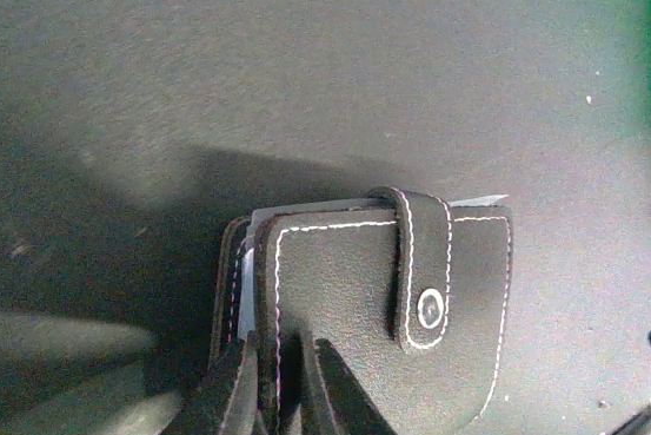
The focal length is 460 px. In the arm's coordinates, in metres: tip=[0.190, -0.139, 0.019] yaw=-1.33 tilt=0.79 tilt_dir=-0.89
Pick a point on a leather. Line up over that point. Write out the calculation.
Leather: pixel (326, 265)
Where the gripper would land: (279, 361)
Gap right in the image ≈ 0.008 m
Gap up in the image ≈ 0.021 m
Image right, in the arm's axes = (cos(yaw), sin(yaw)) = (cos(-1.33), sin(-1.33)) = (0.238, -0.971)
Image up, in the arm's axes = (-sin(yaw), cos(yaw)) = (0.971, 0.238)
Move = gap right · image right + gap up · image up = 0.008 · (0.238, -0.971) + 0.021 · (0.971, 0.238) = (0.022, -0.003) m
New position = tip + move = (0.190, -0.139) + (0.022, -0.003) = (0.212, -0.142) m
Length of the move = √(0.022² + (-0.003)²) = 0.022 m
Lined up to begin with (within 0.02 m)? 0.022 ≥ 0.02, so no
